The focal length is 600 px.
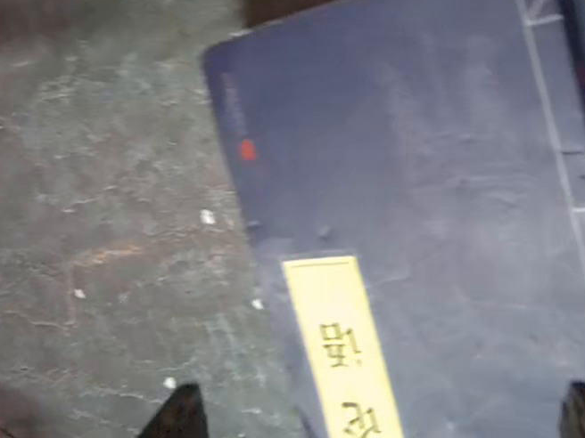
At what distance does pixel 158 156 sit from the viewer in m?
0.301

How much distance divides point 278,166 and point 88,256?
0.196 m

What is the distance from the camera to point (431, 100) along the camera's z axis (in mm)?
178

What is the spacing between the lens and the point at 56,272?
1.348ft

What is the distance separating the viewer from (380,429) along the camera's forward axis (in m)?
0.234

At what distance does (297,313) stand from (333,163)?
0.199ft

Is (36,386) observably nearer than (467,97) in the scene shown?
No

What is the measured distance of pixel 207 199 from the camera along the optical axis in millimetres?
290

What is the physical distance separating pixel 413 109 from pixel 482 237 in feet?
0.142

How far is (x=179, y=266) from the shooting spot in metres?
0.323

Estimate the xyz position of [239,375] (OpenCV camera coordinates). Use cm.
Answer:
(-2.3, 6.8, 32.3)

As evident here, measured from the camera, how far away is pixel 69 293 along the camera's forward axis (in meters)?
0.409

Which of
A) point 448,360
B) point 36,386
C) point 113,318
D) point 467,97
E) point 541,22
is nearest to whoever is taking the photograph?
point 541,22

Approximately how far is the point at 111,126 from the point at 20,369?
25.4 centimetres

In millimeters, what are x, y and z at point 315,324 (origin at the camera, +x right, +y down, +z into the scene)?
(10, 34, 236)

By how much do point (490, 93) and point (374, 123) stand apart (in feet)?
0.131

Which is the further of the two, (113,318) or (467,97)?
(113,318)

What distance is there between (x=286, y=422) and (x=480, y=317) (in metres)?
0.144

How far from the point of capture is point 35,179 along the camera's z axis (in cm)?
38.5

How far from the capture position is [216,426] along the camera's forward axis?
354 mm

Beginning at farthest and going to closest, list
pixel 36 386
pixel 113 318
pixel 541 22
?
pixel 36 386 → pixel 113 318 → pixel 541 22

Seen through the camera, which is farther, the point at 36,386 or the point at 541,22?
the point at 36,386

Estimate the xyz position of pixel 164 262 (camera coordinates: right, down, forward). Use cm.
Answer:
(-6.3, 1.7, 33.0)
